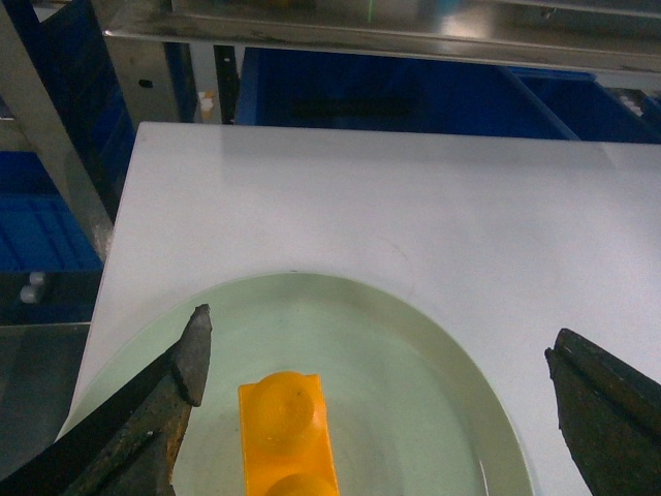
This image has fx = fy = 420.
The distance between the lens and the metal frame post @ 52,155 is 38 cm.
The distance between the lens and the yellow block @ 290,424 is 13 cm.
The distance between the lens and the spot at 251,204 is 25 cm.
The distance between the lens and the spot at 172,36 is 20 cm.
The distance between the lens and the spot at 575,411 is 9 cm.
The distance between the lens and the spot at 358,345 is 20 cm.
